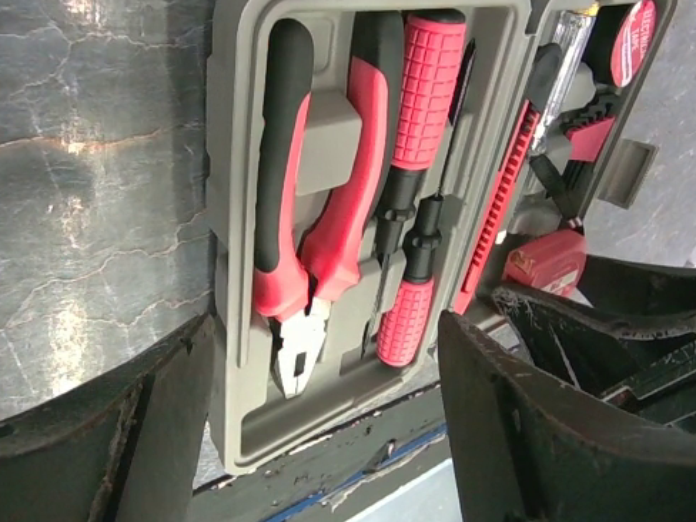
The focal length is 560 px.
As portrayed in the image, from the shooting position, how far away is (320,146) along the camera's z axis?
0.174 meters

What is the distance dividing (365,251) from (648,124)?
28.4 cm

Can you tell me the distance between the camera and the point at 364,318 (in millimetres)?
252

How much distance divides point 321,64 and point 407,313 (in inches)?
5.10

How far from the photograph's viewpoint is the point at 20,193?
144 millimetres

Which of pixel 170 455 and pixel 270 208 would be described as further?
pixel 270 208

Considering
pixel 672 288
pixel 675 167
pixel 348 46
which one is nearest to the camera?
pixel 348 46

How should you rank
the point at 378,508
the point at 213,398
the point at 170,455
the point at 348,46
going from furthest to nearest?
1. the point at 378,508
2. the point at 213,398
3. the point at 348,46
4. the point at 170,455

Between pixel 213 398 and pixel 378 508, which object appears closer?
pixel 213 398

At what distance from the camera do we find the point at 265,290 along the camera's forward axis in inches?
7.58

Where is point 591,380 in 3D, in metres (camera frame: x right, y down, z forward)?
(0.123, 0.060, 0.285)

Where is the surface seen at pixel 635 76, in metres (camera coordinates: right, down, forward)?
(0.152, -0.098, 0.297)

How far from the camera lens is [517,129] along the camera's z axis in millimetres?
248

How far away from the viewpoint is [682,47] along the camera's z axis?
37.0 cm

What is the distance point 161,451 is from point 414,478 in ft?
1.342

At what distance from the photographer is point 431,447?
1.478 feet

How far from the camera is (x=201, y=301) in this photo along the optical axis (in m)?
0.209

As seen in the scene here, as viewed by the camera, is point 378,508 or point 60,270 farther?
point 378,508

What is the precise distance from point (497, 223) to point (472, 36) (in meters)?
0.106

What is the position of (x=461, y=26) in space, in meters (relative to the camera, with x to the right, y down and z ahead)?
(0.037, -0.077, 0.183)

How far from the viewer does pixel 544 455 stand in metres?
0.076

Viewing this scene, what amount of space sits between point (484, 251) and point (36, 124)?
8.67 inches

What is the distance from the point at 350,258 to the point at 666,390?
0.152 m
